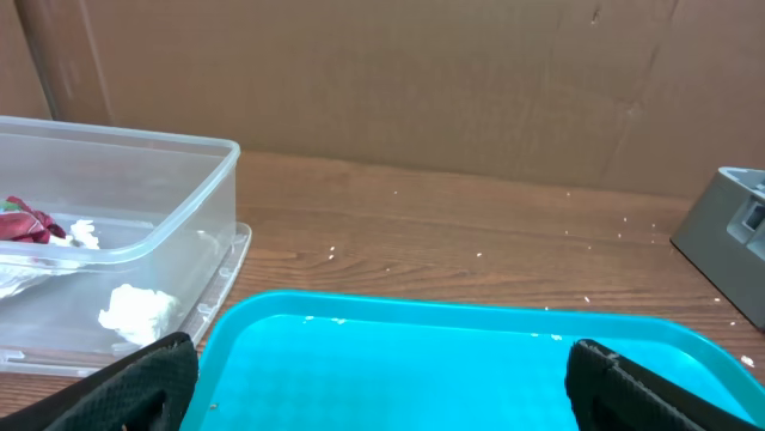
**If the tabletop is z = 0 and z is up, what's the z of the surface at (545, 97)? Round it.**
approximately 13 cm

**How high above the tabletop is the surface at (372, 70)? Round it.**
approximately 14 cm

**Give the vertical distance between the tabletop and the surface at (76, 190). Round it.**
approximately 3 cm

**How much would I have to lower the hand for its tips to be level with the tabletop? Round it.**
approximately 17 cm

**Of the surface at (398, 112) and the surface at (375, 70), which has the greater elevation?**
the surface at (375, 70)

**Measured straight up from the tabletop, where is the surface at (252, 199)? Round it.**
approximately 0 cm

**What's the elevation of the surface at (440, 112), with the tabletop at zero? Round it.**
approximately 9 cm

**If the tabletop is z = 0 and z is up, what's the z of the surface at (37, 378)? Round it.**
approximately 0 cm

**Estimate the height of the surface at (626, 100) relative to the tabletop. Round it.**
approximately 14 cm

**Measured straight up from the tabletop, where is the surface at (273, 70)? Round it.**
approximately 12 cm

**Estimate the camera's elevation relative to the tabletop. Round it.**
approximately 24 cm

